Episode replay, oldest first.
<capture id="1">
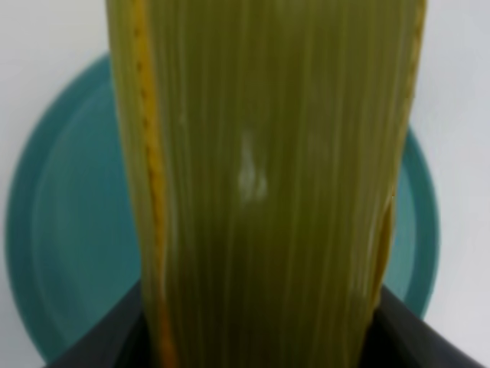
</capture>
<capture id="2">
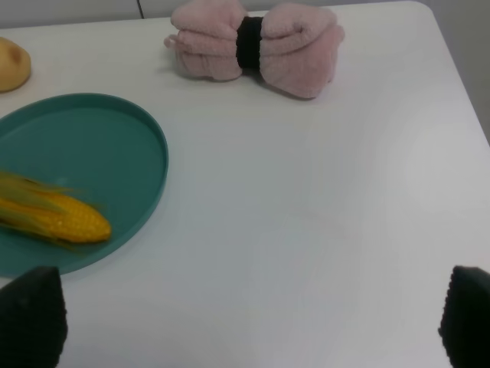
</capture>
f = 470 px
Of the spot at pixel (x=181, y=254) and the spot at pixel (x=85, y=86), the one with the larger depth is the spot at pixel (x=85, y=86).
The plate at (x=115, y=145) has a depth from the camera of 51.6 cm.
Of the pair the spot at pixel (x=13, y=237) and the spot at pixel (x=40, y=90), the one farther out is the spot at pixel (x=40, y=90).
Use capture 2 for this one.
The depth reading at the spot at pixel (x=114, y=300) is 40.4 cm.
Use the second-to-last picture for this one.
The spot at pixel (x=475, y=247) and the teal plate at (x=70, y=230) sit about 22.6 cm from each other.
